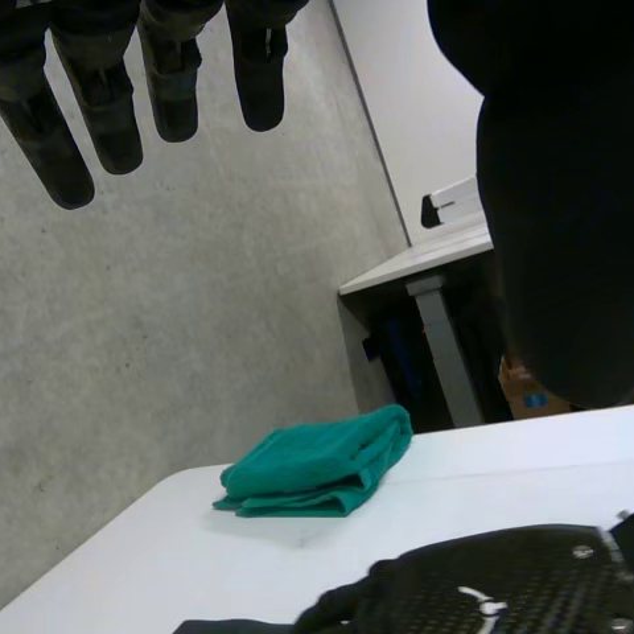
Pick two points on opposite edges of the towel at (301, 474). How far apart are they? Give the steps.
Physical span ≈ 22.7 cm
Edge pixels: (226, 491), (404, 452)
Span in the image = √((404 − 226)² + (491 − 452)²) = 182 px
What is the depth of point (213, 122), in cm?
133.9
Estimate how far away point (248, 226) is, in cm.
137.3
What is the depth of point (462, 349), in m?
1.652
